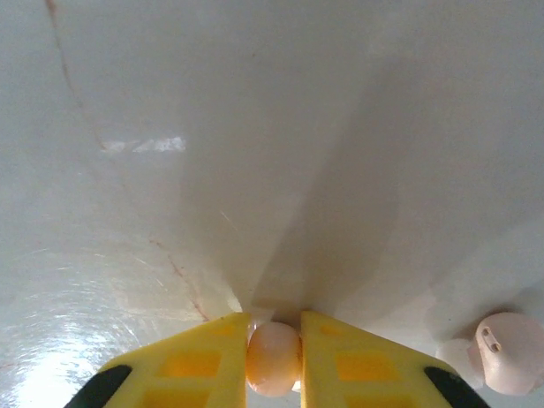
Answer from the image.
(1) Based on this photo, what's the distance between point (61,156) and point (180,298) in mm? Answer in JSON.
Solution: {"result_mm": 44}
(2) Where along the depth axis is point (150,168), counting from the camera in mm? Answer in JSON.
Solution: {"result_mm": 65}
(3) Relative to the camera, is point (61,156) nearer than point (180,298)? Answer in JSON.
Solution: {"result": true}
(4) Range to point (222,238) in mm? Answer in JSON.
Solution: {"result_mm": 76}
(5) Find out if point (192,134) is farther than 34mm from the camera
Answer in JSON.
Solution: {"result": true}
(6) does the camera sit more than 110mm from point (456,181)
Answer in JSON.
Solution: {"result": false}
